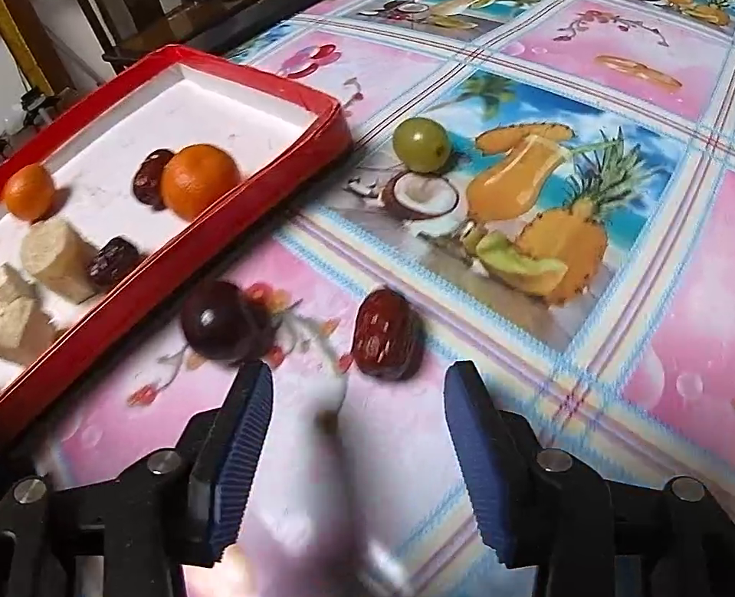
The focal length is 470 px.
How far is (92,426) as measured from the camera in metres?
0.156

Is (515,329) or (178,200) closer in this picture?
(515,329)

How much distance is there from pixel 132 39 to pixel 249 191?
157.3cm

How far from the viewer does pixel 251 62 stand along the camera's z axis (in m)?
0.304

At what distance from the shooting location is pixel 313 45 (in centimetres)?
29.9

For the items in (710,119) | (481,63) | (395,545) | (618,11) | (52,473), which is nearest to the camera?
(395,545)

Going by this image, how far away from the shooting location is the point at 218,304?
0.153 metres

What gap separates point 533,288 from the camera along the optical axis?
15.7 centimetres

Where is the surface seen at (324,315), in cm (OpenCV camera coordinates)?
(-1.5, 0.6, 16.8)

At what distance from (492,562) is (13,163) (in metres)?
0.355

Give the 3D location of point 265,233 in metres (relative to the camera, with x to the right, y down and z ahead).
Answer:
(-0.044, -0.028, 0.198)

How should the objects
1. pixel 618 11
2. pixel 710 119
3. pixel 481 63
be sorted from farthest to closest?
pixel 618 11 → pixel 481 63 → pixel 710 119

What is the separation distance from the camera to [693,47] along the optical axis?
0.729ft

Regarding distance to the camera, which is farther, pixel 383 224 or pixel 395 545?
pixel 383 224

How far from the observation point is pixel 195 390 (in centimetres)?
16.0

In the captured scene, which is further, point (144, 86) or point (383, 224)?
point (144, 86)

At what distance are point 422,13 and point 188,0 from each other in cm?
163.3

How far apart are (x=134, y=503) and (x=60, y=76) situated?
2.080 metres

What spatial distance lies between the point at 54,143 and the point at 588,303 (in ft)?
1.110

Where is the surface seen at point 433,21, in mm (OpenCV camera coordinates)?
(48, -192, 287)

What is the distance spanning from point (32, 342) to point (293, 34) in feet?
0.940

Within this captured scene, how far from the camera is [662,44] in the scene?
0.753ft

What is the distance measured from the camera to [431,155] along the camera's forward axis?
0.619 ft
